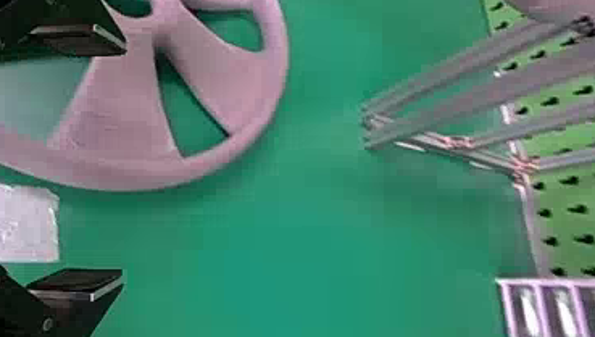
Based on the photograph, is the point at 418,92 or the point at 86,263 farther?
the point at 418,92

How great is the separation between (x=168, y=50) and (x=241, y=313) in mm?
231

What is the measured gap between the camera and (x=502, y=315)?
0.532 metres

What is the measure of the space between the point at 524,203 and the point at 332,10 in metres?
0.497

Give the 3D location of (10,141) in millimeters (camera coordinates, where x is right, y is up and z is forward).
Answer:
(-168, 16, 195)

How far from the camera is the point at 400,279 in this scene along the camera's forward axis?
1.401 ft

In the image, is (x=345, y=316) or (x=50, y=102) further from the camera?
(x=345, y=316)

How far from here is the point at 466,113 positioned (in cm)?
34.4

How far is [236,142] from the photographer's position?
289mm

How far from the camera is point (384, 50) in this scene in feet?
1.710

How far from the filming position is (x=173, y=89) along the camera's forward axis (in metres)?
0.306

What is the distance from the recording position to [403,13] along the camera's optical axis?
58.3cm

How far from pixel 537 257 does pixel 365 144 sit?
0.430 metres

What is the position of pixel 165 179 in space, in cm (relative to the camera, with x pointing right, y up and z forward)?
(-9.5, -0.8, 24.5)

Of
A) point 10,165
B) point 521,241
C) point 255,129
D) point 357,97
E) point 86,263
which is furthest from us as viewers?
point 521,241

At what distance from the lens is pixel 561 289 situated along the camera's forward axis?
1.561 feet

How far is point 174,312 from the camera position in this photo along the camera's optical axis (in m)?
0.268

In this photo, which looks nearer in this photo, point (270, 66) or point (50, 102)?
point (50, 102)

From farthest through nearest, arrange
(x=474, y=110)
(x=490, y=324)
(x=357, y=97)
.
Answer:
1. (x=490, y=324)
2. (x=357, y=97)
3. (x=474, y=110)

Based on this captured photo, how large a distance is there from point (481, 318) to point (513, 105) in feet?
1.401

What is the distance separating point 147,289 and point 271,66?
0.227 m

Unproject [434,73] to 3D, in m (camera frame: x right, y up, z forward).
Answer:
(0.143, 0.100, 0.367)

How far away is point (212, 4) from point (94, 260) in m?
0.255
